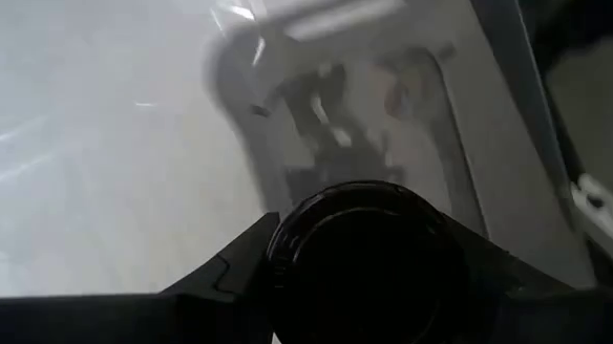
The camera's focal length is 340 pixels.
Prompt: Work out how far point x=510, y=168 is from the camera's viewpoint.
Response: 22.5 centimetres

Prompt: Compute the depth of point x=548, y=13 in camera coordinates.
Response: 21.9 centimetres

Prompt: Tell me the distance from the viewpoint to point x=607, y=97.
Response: 21.9 centimetres

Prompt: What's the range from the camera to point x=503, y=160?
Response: 22.5 centimetres

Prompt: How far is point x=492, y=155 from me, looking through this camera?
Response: 22.6 centimetres

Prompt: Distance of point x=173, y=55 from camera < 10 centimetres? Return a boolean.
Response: false

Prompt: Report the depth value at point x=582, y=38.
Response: 21.8 centimetres

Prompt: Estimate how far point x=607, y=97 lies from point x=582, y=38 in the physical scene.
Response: 4.3 centimetres

